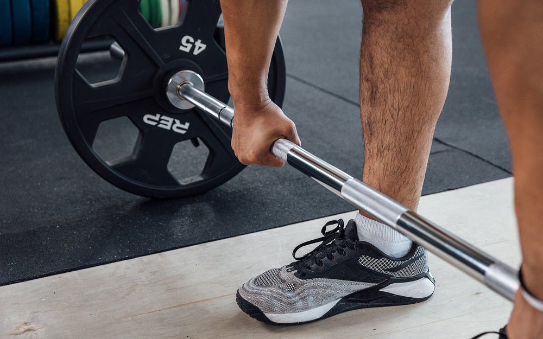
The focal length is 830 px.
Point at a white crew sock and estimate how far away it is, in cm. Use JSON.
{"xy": [382, 236], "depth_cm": 116.9}
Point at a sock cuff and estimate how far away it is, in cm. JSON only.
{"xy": [379, 229], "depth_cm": 116.8}
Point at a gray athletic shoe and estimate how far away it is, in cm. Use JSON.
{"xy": [337, 281], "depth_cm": 118.1}
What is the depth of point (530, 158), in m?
0.771
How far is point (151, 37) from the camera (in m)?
1.440
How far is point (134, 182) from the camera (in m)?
1.459
